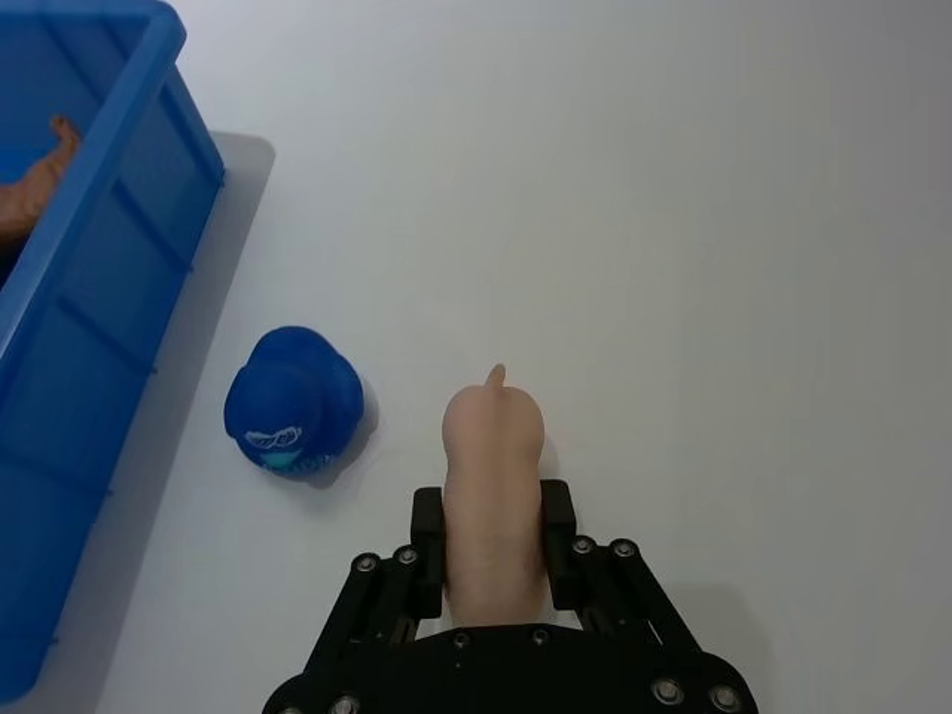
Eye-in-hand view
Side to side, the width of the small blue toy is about 0.042 m.
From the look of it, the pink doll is 0.169 m from the camera.
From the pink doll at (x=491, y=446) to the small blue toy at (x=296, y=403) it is 0.060 m.
